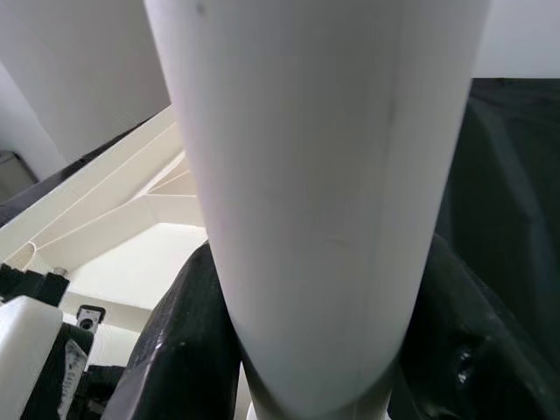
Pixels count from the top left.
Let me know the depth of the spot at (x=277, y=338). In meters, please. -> Close to 0.058 meters.
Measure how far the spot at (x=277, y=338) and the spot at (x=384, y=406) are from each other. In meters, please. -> Looks like 0.033 meters.
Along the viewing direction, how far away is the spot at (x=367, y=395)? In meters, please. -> Depth: 0.064 meters.
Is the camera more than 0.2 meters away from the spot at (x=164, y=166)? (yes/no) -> Yes
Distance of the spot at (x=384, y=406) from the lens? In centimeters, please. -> Depth: 7.2 centimeters.
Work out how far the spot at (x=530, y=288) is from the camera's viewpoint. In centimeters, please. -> Somewhere near 21.0 centimeters.
